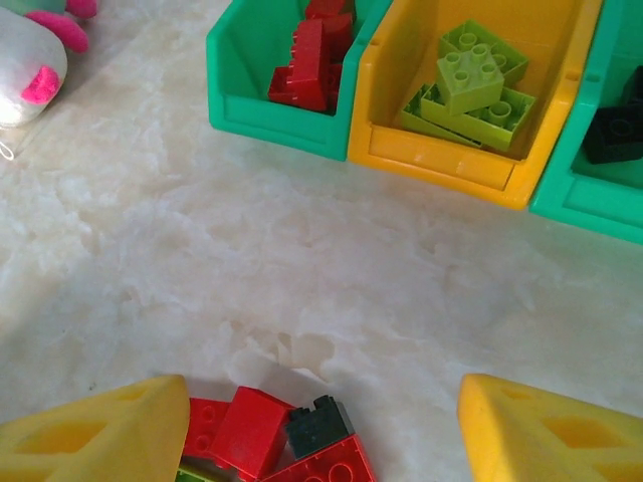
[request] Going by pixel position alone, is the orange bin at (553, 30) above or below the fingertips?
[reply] Above.
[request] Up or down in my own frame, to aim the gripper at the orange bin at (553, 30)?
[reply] Up.
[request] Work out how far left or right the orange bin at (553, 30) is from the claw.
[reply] 17.6 cm right.
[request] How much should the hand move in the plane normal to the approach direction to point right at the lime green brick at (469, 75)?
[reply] 8.8 cm right, 6.2 cm up.
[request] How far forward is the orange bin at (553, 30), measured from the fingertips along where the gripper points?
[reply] Around 26.8 cm.
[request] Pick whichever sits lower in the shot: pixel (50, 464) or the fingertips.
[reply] Pixel (50, 464).
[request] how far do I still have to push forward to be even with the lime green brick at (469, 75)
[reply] Around 18.5 cm.
